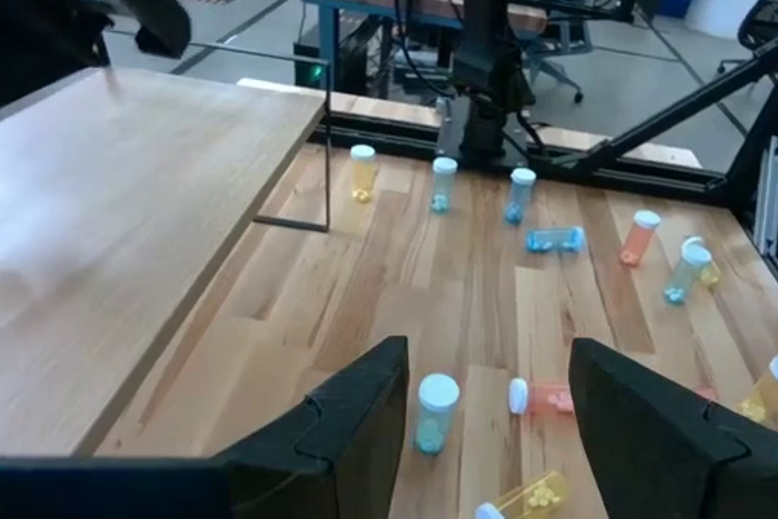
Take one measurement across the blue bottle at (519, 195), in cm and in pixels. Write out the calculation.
True size ≈ 6.7 cm
Opposite edges: (513, 224), (525, 168)
Size in the image = √((525 − 513)² + (224 − 168)²) = 57 px
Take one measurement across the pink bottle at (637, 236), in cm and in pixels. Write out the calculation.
True size ≈ 6.3 cm
Opposite edges: (625, 262), (651, 211)
Size in the image = √((651 − 625)² + (262 − 211)²) = 57 px
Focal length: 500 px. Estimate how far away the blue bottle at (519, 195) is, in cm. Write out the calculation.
Depth = focal length × true size ÷ size in the image = 500 × 6.7 ÷ 57 = 58.8 cm
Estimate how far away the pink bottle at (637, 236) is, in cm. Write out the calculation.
Depth = focal length × true size ÷ size in the image = 500 × 6.3 ÷ 57 = 55.3 cm
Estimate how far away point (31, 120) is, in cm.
35.3
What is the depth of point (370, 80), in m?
2.554
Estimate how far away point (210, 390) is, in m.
0.373
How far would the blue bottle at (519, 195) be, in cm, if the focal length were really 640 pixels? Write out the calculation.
Depth = focal length × true size ÷ size in the image = 640 × 6.7 ÷ 57 = 75.2 cm
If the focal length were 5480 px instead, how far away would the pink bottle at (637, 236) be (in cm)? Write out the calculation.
Depth = focal length × true size ÷ size in the image = 5480 × 6.3 ÷ 57 = 605.7 cm
